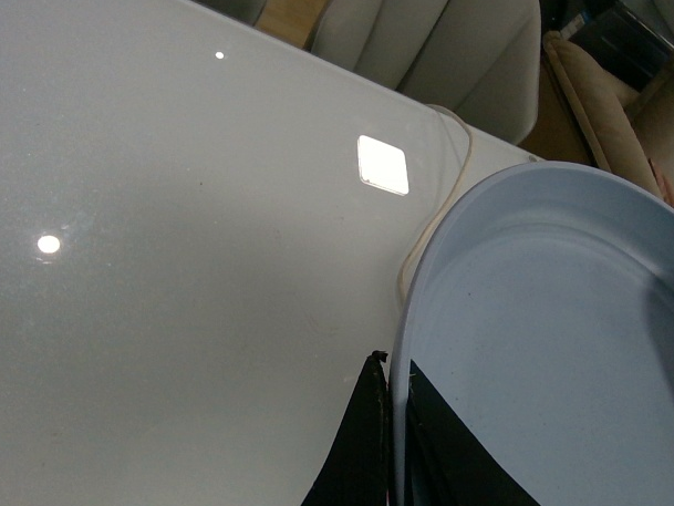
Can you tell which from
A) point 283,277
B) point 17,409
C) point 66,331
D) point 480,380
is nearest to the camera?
point 480,380

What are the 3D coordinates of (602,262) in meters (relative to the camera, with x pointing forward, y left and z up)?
(0.165, -0.100, -0.004)

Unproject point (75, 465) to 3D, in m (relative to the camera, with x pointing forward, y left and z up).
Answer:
(0.278, 0.168, -0.136)

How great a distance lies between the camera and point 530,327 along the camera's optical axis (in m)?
0.138

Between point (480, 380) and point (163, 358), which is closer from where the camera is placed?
point (480, 380)

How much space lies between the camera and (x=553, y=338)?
14.0 centimetres

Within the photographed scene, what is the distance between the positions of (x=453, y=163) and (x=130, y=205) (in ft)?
1.510

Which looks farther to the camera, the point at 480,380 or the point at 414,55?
the point at 414,55

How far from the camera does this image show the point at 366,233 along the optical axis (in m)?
0.504

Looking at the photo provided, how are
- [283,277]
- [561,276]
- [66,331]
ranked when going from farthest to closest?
[283,277] > [66,331] > [561,276]

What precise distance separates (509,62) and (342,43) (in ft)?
1.082

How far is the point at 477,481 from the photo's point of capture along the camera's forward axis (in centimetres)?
6.4

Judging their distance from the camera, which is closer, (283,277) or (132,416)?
(132,416)

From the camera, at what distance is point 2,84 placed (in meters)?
0.374

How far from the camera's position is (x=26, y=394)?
11.12 inches

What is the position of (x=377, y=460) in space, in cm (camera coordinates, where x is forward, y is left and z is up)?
(6.8, -0.6, -3.2)

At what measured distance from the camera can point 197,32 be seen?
520 mm

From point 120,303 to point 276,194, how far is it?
7.60 inches

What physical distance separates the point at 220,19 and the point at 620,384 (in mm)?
579

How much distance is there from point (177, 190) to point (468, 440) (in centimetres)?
38.7

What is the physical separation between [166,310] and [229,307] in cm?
5.2

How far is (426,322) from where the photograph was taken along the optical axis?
118 millimetres

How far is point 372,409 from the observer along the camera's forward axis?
78 millimetres
